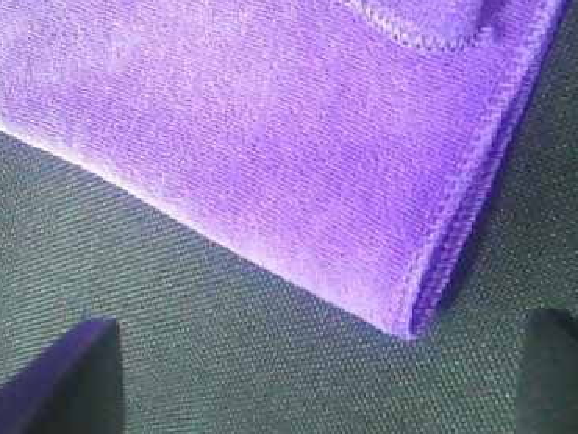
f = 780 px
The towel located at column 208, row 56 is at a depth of 8.5 inches.
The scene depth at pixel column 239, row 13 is 8.2 inches.
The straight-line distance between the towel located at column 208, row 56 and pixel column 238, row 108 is 0.7 inches.
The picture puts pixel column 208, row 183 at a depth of 8.7 inches.
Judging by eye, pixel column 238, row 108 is 8.5 inches from the camera.
